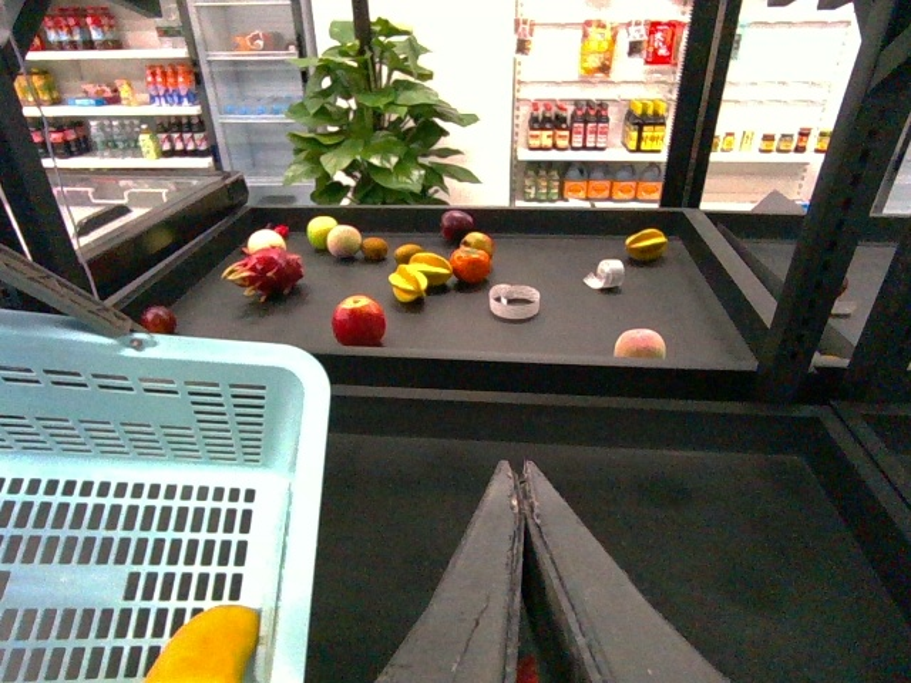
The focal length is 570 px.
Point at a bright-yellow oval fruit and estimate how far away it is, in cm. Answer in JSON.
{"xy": [646, 245], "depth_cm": 133.8}
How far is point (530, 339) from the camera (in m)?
1.055
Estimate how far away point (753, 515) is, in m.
0.691
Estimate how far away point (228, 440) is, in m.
0.471
